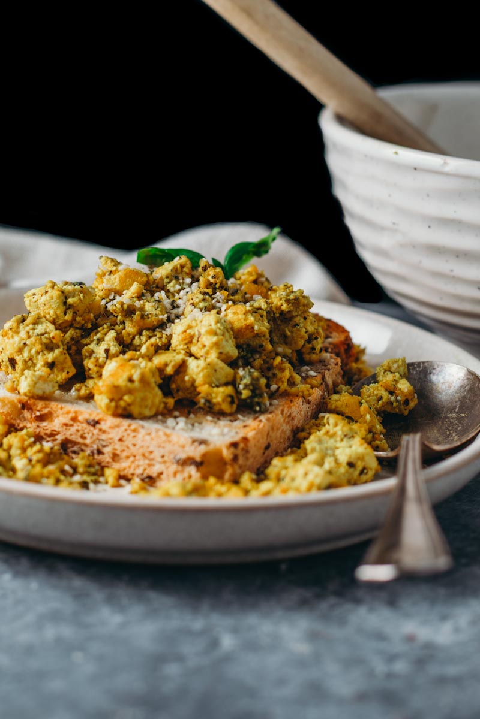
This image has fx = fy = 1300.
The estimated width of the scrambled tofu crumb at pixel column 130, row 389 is 2.6 centimeters.
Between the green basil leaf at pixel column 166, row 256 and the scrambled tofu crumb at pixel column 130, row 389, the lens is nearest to the scrambled tofu crumb.
